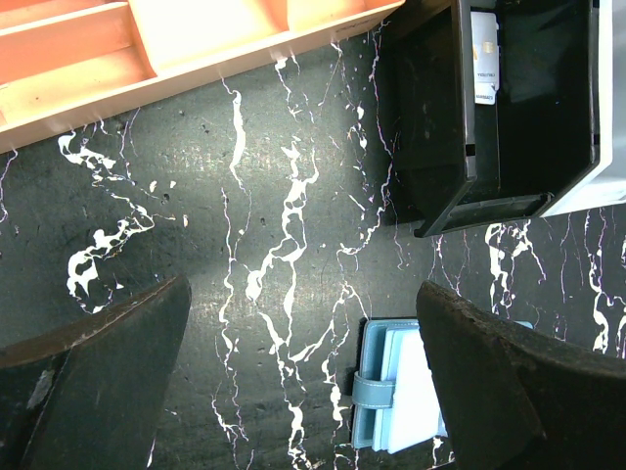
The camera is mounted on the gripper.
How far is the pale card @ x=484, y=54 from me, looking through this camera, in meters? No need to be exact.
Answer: 0.31 m
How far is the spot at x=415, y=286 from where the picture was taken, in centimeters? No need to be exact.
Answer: 31 cm
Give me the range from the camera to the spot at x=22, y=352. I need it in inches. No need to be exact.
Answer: 3 in
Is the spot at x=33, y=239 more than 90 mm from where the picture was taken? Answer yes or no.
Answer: yes
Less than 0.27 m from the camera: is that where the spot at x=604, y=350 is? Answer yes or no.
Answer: no
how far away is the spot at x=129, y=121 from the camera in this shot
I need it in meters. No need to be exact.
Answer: 0.23 m
